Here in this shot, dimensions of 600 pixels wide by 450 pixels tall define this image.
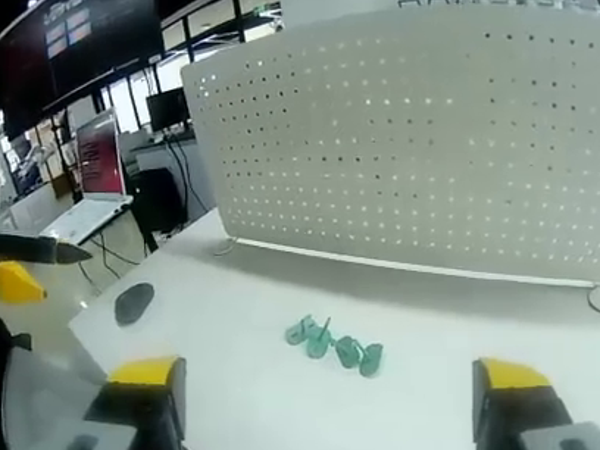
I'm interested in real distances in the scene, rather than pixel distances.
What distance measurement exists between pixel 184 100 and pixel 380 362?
3061 millimetres

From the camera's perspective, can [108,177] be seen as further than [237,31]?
No

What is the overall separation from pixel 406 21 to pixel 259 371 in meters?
0.451

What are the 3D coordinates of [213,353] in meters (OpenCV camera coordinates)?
(-0.120, 0.176, 0.391)

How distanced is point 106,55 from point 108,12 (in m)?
0.111

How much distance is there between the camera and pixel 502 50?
0.244 metres

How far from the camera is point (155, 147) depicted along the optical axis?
8.511ft

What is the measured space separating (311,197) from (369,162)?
0.393 feet

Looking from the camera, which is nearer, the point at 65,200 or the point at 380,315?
the point at 380,315

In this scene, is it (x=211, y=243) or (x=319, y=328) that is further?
(x=211, y=243)

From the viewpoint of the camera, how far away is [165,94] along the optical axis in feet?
8.661

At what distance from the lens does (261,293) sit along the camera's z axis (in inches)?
19.16

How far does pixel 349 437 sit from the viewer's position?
0.832 feet

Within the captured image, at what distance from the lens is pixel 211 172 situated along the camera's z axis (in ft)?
1.915

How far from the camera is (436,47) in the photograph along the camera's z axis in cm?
28.3

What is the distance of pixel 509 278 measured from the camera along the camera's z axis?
0.374m

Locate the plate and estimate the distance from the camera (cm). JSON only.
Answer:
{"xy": [424, 143], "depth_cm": 35.1}

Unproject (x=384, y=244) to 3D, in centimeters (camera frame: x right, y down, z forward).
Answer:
(12.8, 3.1, 46.1)
